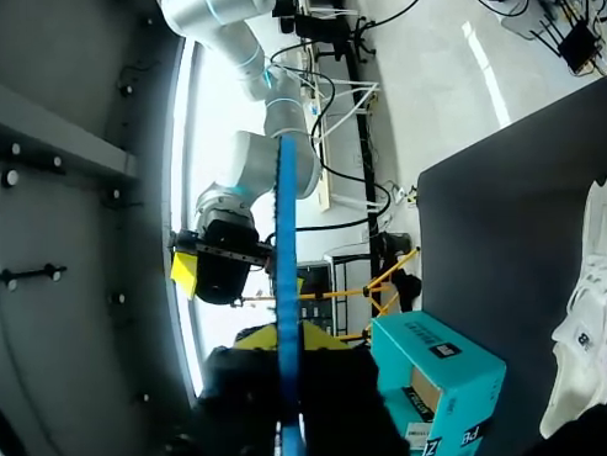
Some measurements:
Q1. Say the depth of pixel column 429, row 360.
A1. 0.41 metres

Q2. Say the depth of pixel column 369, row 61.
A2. 2.63 metres

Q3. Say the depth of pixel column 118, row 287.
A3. 2.76 metres

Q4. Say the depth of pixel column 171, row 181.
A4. 2.92 metres

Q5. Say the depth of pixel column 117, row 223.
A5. 2.87 metres

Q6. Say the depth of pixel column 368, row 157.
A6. 3.31 metres

